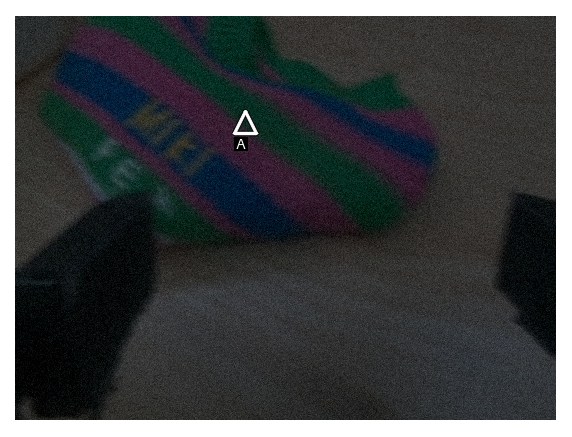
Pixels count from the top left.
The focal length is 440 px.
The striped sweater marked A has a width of 153 mm.
